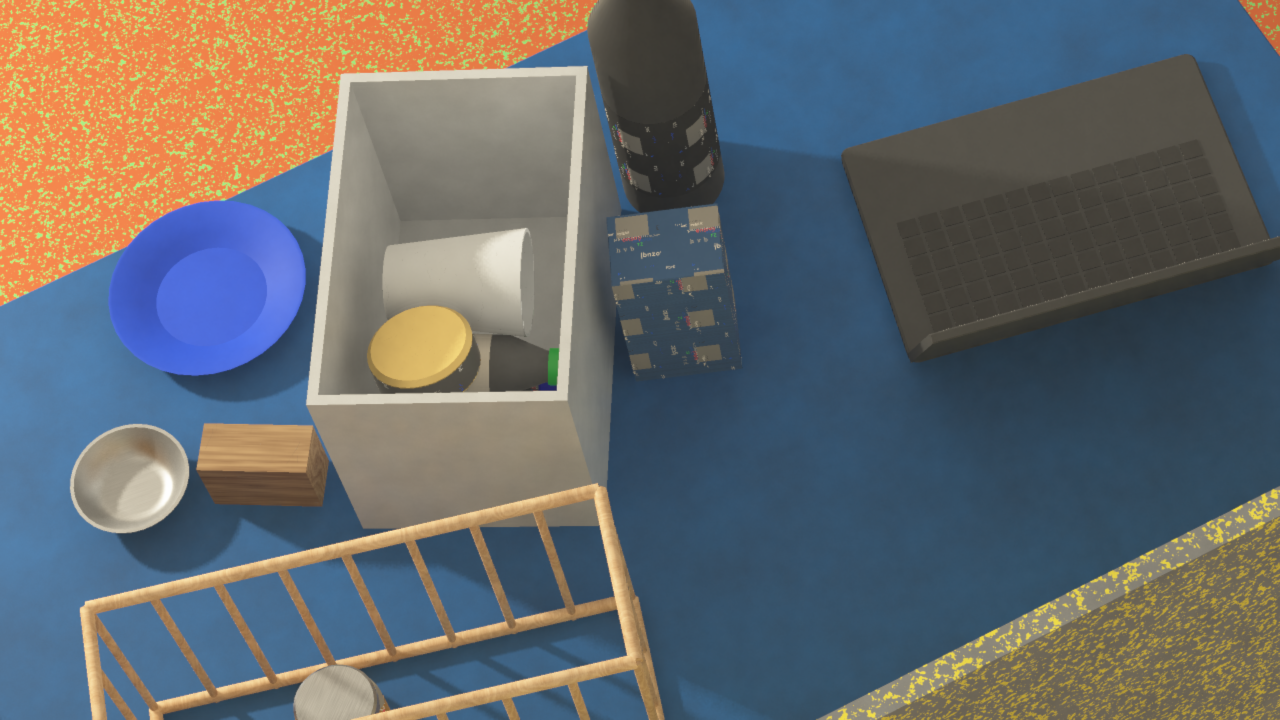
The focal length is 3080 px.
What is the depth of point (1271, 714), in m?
2.54
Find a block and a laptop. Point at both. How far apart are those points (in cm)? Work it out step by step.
Block: pixel (263, 464), depth ~ 248.9 cm
Laptop: pixel (1055, 208), depth ~ 257.4 cm
Gap across the image ~ 68.6 cm
Depth gap = 257.4 - 248.9 = 8.5 cm
Total distance = sqrt(gap across the image**2 + depth gap**2) = sqrt(68.6**2 + 8.5**2) = 69.1 cm
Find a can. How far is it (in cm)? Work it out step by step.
Location: (424, 352)
Edges: (368, 350), (478, 348)
Size in pixels = sqrt((478 - 368)**2 + (350 - 348)**2) = 110 px
Real size ~ 8.8 cm
Depth = focal length * real size / size in pixels = 3080 * 8.8 / 110 = 246.4 cm
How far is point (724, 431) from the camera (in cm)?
252.5
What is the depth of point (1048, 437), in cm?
248.8
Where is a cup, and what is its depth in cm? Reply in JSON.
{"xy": [466, 279], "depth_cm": 242.8}
